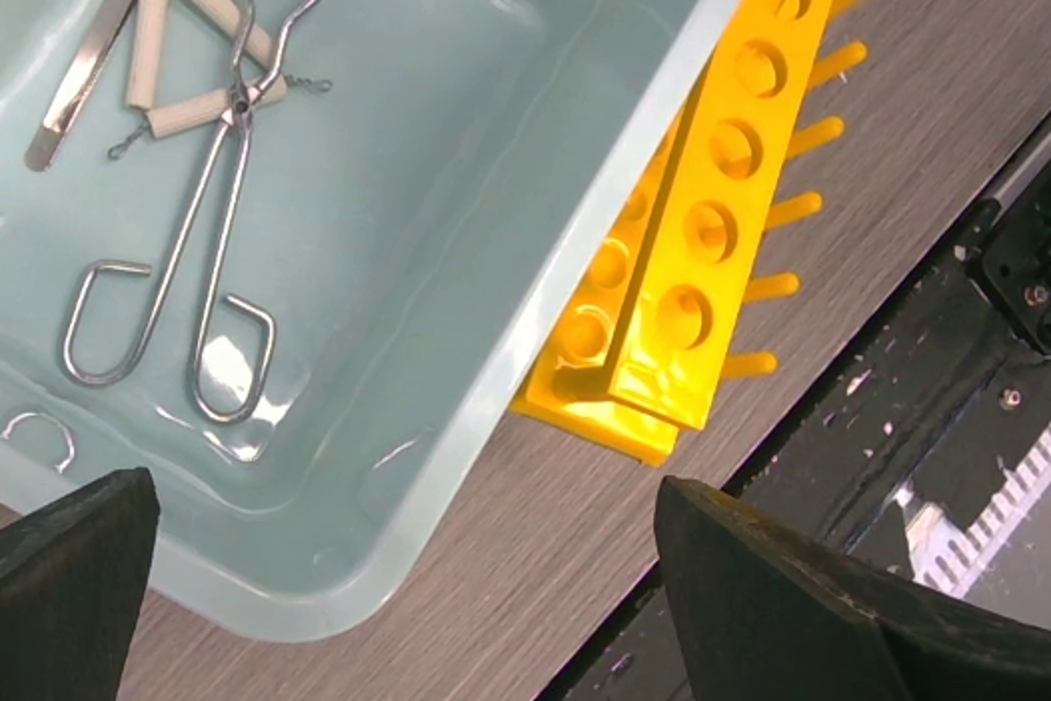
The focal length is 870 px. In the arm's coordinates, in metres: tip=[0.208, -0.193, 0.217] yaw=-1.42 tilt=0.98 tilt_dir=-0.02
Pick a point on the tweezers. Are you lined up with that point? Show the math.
Tweezers: pixel (94, 68)
Going straight down, the gripper lands at: (287, 470)
Offset right in the image ≈ -0.075 m
Offset up in the image ≈ 0.152 m
Image right, in the arm's axes = (cos(yaw), sin(yaw)) = (cos(-1.42), sin(-1.42)) = (0.150, -0.989)
Image up, in the arm's axes = (-sin(yaw), cos(yaw)) = (0.989, 0.150)
Move = offset right × image right + offset up × image up = -0.075 × (0.150, -0.989) + 0.152 × (0.989, 0.150) = (0.139, 0.097) m
Target = tip + move = (0.208, -0.193) + (0.139, 0.097) = (0.347, -0.096) m
Length of the move = √(0.139² + 0.097²) = 0.169 m
Lined up (within 0.02 m)? 0.169 ≥ 0.02, so no
